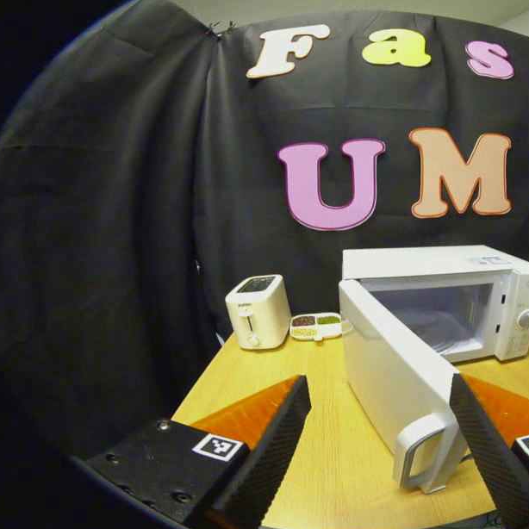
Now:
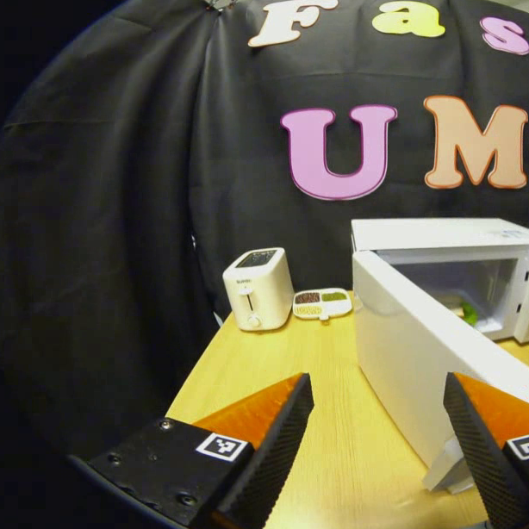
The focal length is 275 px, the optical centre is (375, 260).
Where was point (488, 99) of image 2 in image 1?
[473, 127]
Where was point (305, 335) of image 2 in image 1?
[300, 354]
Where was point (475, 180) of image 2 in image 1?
[459, 209]
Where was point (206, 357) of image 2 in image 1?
[208, 372]
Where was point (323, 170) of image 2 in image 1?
[317, 202]
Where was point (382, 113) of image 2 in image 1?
[371, 147]
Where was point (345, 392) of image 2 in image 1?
[334, 404]
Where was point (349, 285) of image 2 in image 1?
[338, 310]
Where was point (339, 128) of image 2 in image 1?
[332, 162]
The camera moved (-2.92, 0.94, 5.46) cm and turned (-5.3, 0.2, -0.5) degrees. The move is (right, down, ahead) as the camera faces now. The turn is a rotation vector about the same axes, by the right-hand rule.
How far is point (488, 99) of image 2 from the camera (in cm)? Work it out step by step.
Same point in image 1: (473, 127)
Lens distortion: too large to triangulate
Depth by eye ≈ 64.8 cm
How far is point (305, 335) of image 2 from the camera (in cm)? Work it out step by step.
Same point in image 1: (300, 354)
Lens distortion: too large to triangulate
Depth by eye ≈ 56.2 cm
